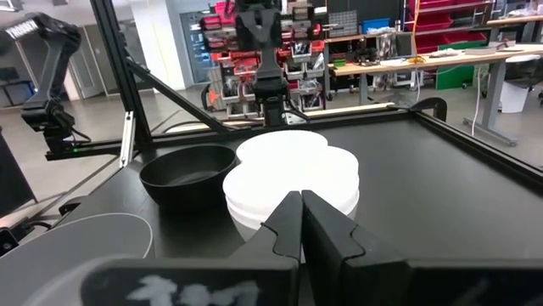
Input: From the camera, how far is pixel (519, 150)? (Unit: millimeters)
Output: roughly 2230mm
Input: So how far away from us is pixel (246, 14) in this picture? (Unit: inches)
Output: roughly 16.0in
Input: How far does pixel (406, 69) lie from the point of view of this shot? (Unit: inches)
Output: roughly 87.8in
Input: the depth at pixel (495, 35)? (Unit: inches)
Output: roughly 142.9in
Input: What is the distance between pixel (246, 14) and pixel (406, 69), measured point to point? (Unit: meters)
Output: roughly 2.205m
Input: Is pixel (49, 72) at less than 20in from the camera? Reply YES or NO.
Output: NO
